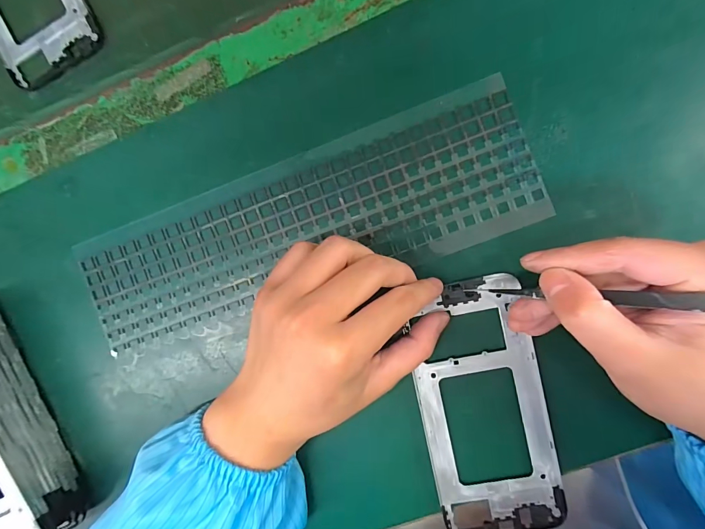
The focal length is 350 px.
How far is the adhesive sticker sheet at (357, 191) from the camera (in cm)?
23.2
